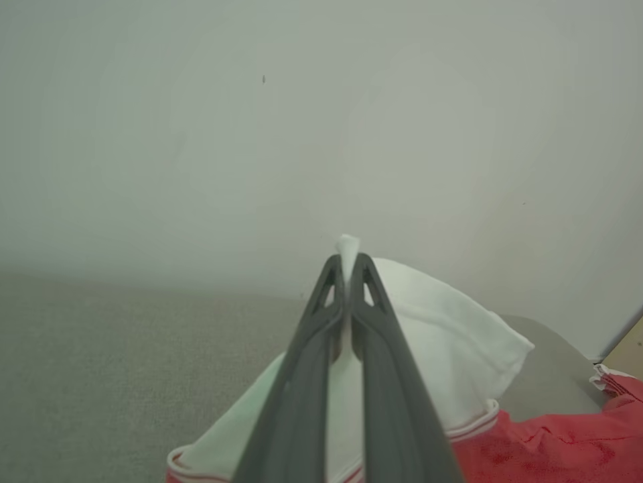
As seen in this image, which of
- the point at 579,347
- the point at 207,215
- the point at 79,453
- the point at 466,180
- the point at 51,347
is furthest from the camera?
the point at 579,347

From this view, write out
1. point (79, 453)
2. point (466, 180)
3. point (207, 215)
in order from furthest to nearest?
point (466, 180) → point (207, 215) → point (79, 453)

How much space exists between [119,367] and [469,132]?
0.604m

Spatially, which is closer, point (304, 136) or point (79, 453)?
point (79, 453)

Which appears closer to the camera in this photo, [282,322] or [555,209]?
[282,322]

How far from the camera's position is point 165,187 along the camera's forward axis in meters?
0.469

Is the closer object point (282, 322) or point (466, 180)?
point (282, 322)

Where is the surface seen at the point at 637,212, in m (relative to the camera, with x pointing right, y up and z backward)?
(0.869, 0.083, -0.812)

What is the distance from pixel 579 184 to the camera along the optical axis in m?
0.699

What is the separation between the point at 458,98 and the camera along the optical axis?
532mm

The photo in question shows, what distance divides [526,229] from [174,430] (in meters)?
0.770

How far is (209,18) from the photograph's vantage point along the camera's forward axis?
40.3 cm

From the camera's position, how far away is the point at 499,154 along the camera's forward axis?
603 millimetres

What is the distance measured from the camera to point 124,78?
0.405 m

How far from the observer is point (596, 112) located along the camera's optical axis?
0.623 m

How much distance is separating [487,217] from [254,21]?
1.792 feet

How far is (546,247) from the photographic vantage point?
2.494 ft

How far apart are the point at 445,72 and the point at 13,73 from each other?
0.567 m

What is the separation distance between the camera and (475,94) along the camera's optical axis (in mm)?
537

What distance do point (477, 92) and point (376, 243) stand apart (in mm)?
310

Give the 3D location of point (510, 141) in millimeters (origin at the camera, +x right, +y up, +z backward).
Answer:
(362, 191, -599)

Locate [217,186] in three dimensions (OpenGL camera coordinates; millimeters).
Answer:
(-152, 80, -488)

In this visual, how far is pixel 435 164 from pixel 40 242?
61.6cm
